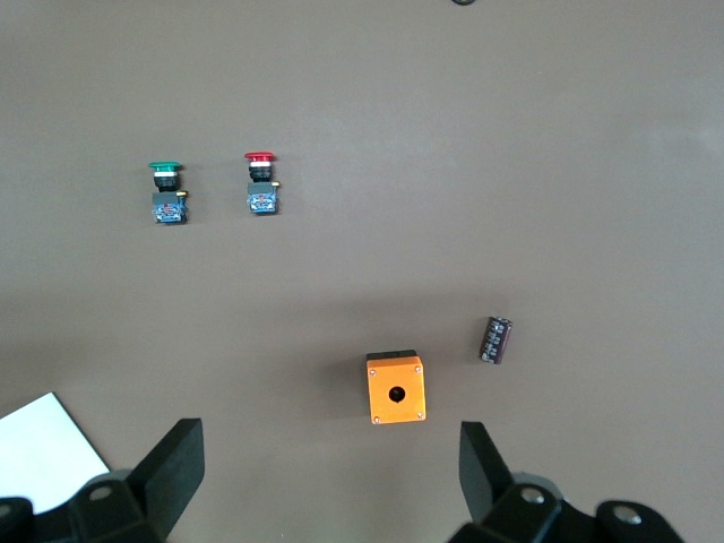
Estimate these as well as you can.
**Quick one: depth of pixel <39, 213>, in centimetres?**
Pixel <39, 213> appears at a camera distance of 59cm.

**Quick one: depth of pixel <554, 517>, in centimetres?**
Pixel <554, 517> appears at a camera distance of 10cm.

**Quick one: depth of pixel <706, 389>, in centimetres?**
Pixel <706, 389> appears at a camera distance of 65cm.

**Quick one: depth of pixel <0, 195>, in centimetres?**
Pixel <0, 195> appears at a camera distance of 59cm.

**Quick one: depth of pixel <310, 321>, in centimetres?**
Pixel <310, 321> appears at a camera distance of 62cm.

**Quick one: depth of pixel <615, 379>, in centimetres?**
Pixel <615, 379> appears at a camera distance of 64cm.

